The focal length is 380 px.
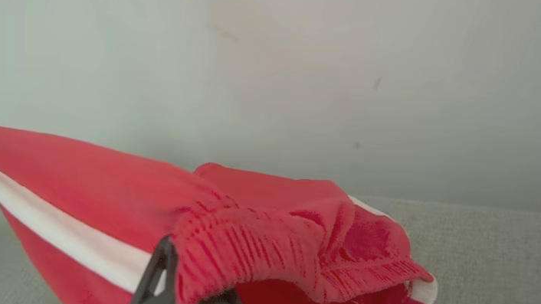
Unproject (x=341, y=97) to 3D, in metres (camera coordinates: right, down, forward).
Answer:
(0.076, -0.059, 0.457)

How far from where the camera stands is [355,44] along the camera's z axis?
1.323ft

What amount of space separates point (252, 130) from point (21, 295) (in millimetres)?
357

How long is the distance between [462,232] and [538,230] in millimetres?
45

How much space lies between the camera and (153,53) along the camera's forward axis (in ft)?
1.641

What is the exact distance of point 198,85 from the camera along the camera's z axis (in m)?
0.517

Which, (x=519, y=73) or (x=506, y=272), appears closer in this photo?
(x=506, y=272)

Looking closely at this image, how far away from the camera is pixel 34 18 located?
0.522 metres

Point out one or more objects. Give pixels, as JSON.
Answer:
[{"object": "garment", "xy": [85, 194]}]

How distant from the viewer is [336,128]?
1.625ft

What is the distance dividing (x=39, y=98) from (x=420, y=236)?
66.9cm

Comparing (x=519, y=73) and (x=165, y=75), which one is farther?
(x=165, y=75)

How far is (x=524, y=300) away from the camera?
24.7cm

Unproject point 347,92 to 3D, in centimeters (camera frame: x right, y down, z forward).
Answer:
(8.1, -6.4, 44.9)

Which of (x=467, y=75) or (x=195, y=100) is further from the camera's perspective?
(x=195, y=100)

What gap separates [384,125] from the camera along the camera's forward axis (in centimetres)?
46.8

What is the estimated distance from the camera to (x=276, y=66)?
45.4cm

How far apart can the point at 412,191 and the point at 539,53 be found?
21.7cm
